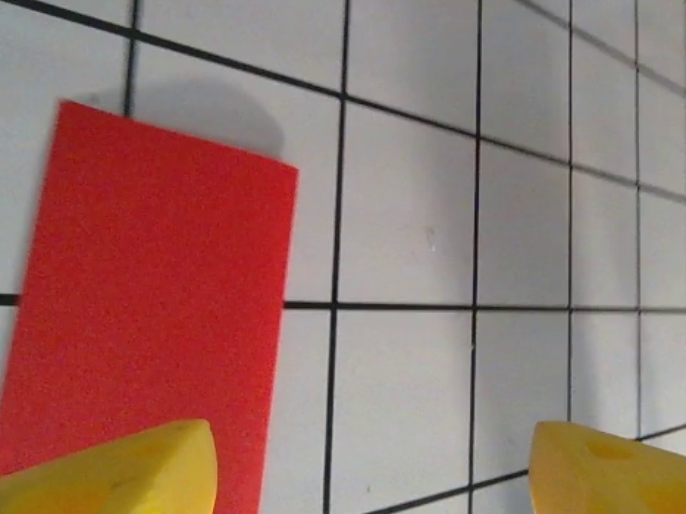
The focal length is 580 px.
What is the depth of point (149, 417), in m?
0.214
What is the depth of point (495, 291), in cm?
34.5
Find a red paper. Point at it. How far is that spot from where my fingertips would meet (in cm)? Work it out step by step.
Where the fingertips would meet: at (370, 448), depth ≈ 9.4 cm
Red paper: at (150, 310), depth ≈ 21.6 cm
Ahead = object depth − fingertip depth = 21.6 − 9.4 = 12.2 cm
Right of the fingertips ≈ -8.0 cm
Down from the fingertips ≈ -0.7 cm
Straight-line distance = √(ahead² + right² + down²) = √(12.2² + (-8.0)² + (-0.7)²) = 14.6 cm
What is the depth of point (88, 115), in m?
0.206
